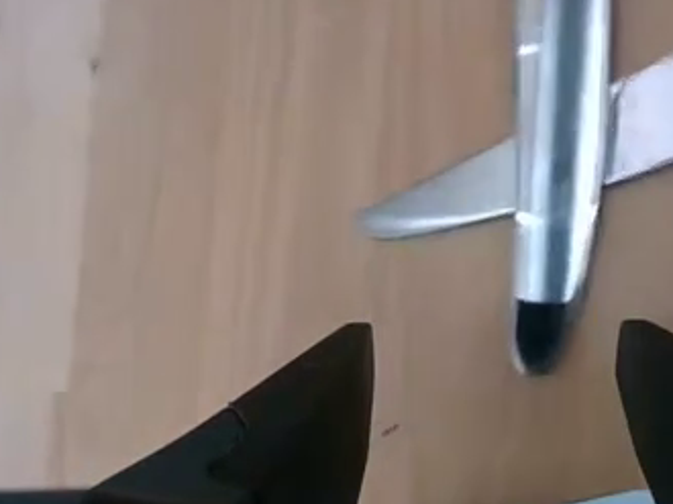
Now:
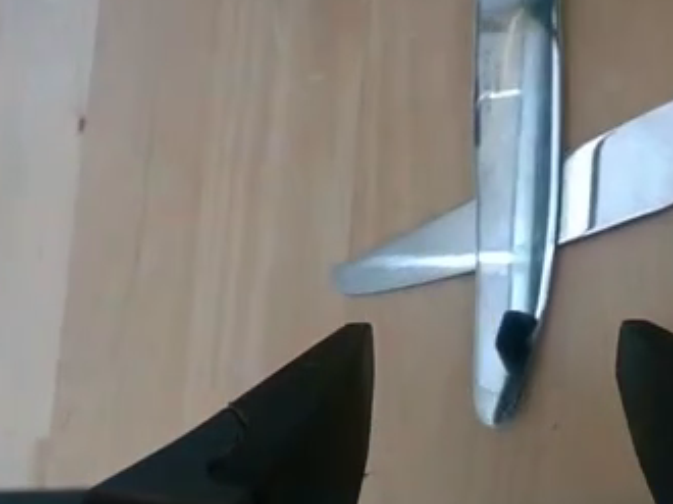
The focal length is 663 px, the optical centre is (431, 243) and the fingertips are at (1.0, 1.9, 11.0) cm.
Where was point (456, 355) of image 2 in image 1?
[490, 302]
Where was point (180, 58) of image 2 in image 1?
out of view
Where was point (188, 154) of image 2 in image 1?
[206, 97]
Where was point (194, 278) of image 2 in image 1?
[214, 227]
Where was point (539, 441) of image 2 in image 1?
[577, 392]
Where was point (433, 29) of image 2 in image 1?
out of view
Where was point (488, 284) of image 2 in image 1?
[524, 234]
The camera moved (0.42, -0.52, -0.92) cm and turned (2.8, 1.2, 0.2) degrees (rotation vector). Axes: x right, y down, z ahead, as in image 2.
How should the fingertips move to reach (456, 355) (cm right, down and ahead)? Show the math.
Match in image 1: (490, 302)
Lens distortion: small
With the camera's turn undone = (490, 302) rotated by (-2.8, -1.2, -0.2) degrees = (477, 335)
Disparity in x = 477 − 456 = 21 px
Pixels from centre = 477 − 431 = 46 px
Depth = (focal length × move right − pixels from centre × move ahead) / disparity = (663 × 0.42 − 46 × (-0.92)) / 21 = (278.46 − (-42.32)) / 21 = 320.78 / 21 = 15.3 cm
Right of the camera = (x − centre x) × depth / focal length = (456 − 431) × 15.3 / 663 = 0.6 cm
Down from the camera = (y − centre y) × depth / focal length = (355 − 243) × 15.3 / 663 = 2.6 cm
Offset = (right, down, depth) − fingertips = (0.6, 2.6, 15.3) − (1.0, 1.9, 11.0) = (-0.4, 0.7, 4.3) cm
Would closing now pinch that exact spot? no
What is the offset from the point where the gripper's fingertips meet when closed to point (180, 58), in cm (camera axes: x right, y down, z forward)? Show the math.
Match in image 1: out of view, so can't triangulate
Depth by eye ≈ 18.5 cm
Right of the camera = (x − centre x) × depth / focal length = (180 − 431) × 18.5 / 663 = -7.0 cm
Down from the camera = (y − centre y) × depth / focal length = (58 − 243) × 18.5 / 663 = -5.2 cm
Offset = (right, down, depth) − fingertips = (-7.0, -5.2, 18.5) − (1.0, 1.9, 11.0) = (-8.0, -7.1, 7.5) cm
Would closing now pinch that exact spot? no
